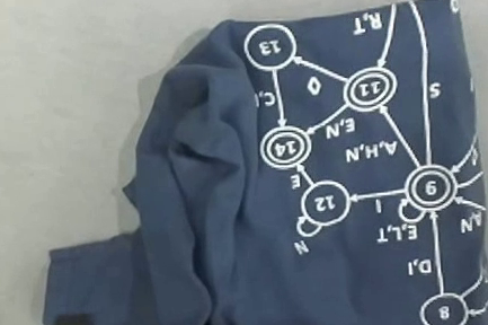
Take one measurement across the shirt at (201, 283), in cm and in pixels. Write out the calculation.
Actual size: about 26.4 cm
Edge pixels: (44, 303), (485, 249)
Size in the image = sqrt((485 - 44)^2 + (303 - 249)^2) = 444 px
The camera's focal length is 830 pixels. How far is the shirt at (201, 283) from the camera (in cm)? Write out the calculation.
Depth = focal length * actual size / size in the image = 830 * 26.4 / 444 = 49.4 cm
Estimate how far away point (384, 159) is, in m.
0.471
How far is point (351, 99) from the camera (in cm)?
45.4
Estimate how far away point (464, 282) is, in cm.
48.2
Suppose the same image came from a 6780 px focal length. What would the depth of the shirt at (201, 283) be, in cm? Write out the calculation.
Depth = focal length * actual size / size in the image = 6780 * 26.4 / 444 = 403.1 cm
